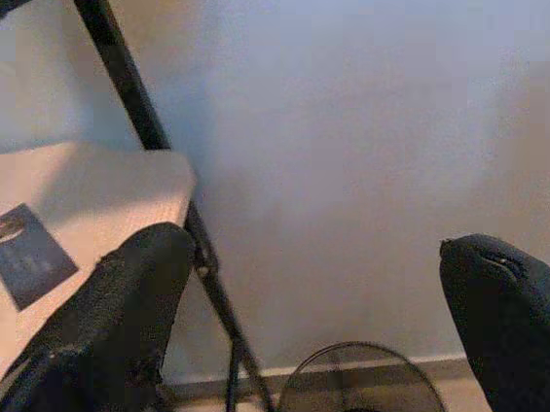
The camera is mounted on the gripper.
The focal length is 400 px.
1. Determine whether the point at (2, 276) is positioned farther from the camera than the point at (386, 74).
no
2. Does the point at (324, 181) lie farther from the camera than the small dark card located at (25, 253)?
yes
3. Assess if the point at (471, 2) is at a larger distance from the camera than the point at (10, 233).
yes
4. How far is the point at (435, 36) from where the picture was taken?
Approximately 371 mm.
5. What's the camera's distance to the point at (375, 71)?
Close to 393 mm.
